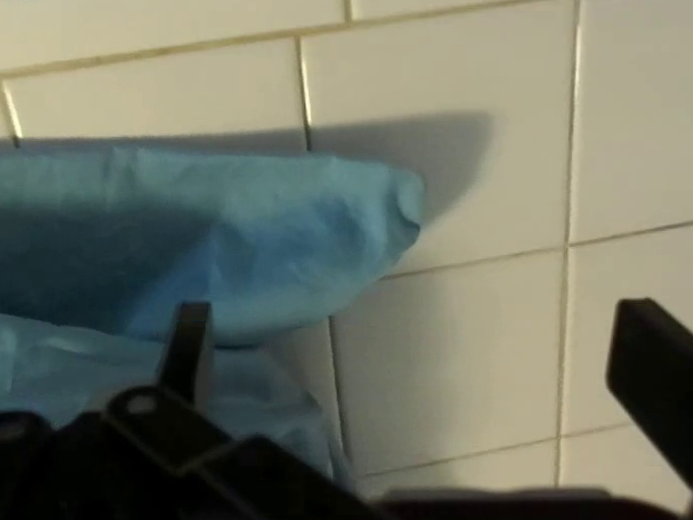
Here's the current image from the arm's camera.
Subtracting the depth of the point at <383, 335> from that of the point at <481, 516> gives -25 cm.
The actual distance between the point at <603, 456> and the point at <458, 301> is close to 14 cm.
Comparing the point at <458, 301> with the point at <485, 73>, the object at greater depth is the point at <458, 301>.
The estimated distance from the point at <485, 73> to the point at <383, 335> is 13 cm.
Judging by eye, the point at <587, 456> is 41 cm from the camera.
